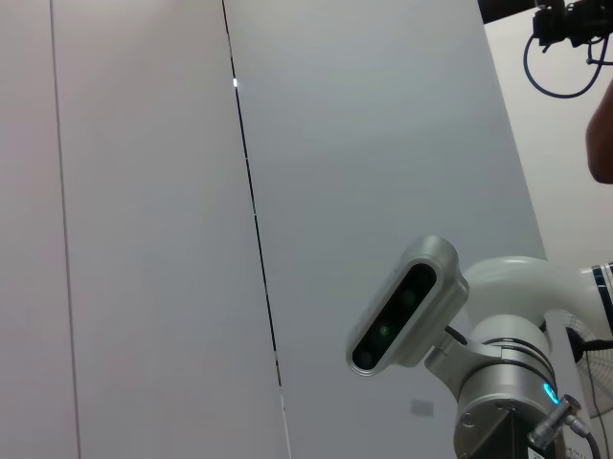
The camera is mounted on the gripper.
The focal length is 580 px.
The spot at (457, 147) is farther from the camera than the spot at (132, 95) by 13.8 cm.
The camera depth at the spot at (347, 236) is 89.0 cm.
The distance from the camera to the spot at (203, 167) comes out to 83.3 cm.
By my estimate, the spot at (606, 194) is 243.1 cm from the camera.
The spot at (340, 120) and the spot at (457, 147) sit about 19.1 cm from each other.
